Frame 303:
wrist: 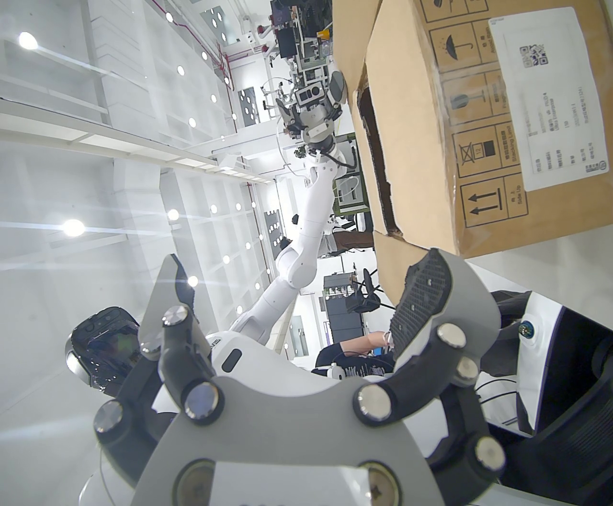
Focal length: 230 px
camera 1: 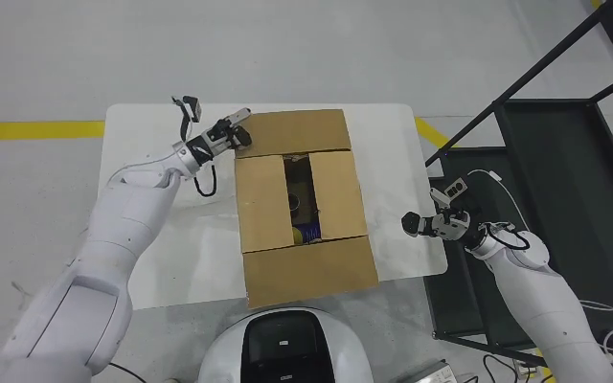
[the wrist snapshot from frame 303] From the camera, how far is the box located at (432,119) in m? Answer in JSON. {"estimate_m": 0.16}
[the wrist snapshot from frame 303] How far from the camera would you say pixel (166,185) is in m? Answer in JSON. {"estimate_m": 4.77}
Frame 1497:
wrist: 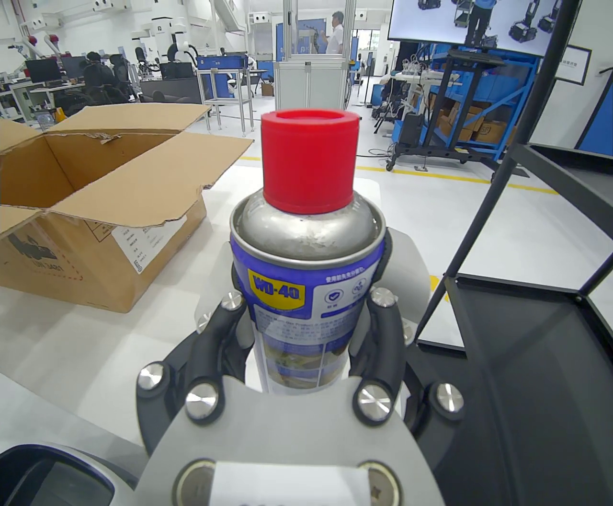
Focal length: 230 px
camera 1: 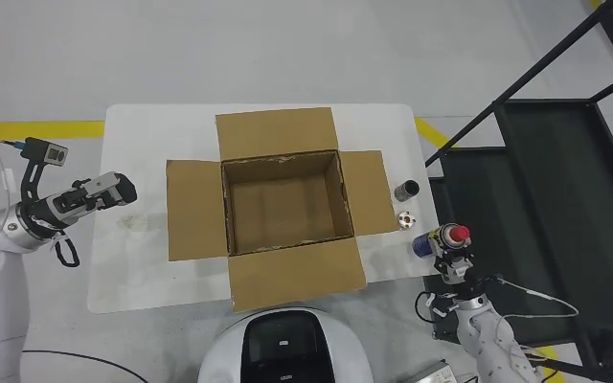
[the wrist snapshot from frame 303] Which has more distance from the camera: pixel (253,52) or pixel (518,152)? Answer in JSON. {"estimate": "pixel (253,52)"}
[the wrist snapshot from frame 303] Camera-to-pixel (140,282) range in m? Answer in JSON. {"estimate_m": 4.02}
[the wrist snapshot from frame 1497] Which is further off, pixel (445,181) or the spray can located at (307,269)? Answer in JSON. {"estimate": "pixel (445,181)"}
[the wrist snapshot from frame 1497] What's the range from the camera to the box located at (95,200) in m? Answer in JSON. {"estimate_m": 0.20}
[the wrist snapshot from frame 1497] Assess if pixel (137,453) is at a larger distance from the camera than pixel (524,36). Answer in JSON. {"estimate": false}
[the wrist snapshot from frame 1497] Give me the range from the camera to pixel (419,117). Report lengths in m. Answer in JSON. {"estimate_m": 2.14}
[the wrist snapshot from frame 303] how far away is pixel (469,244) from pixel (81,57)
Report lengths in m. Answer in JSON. {"estimate_m": 5.18}
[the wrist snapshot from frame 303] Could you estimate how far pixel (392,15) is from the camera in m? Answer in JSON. {"estimate_m": 0.17}
